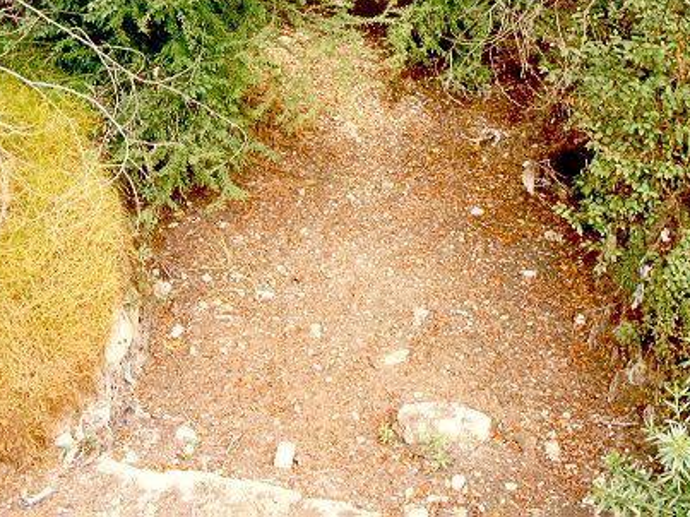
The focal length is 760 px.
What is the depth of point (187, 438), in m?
3.758
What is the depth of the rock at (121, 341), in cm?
389.8
